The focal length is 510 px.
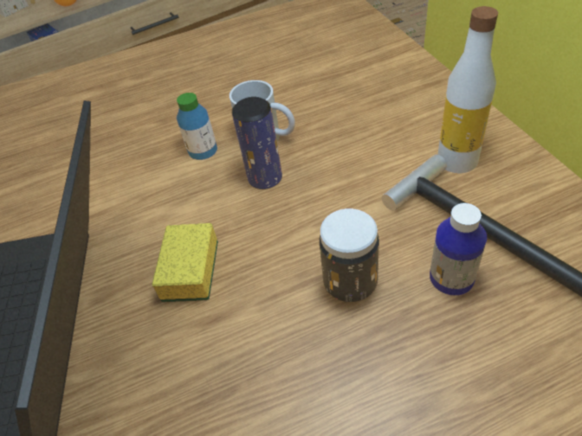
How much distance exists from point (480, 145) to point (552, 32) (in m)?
0.43

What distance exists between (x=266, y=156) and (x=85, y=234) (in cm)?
26.3

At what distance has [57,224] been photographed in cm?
45.7

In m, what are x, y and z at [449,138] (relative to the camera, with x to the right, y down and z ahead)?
(0.222, -0.111, 0.703)

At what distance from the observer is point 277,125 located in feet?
2.69

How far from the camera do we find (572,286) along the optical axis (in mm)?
579

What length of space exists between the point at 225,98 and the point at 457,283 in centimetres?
54.6

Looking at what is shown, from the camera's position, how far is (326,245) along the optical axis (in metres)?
0.55

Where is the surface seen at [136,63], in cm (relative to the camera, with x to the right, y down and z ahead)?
(-31.2, -31.2, 103.7)

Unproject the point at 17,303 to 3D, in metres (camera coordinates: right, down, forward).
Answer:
(-0.346, 0.108, 0.655)

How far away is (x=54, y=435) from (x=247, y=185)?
1.322 ft

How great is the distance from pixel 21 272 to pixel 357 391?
1.537 feet

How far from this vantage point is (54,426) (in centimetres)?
53.3

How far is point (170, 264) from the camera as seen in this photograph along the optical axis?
63.5 centimetres

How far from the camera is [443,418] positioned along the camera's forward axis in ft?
1.69

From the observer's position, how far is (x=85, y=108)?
573 mm

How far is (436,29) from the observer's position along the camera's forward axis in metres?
1.32
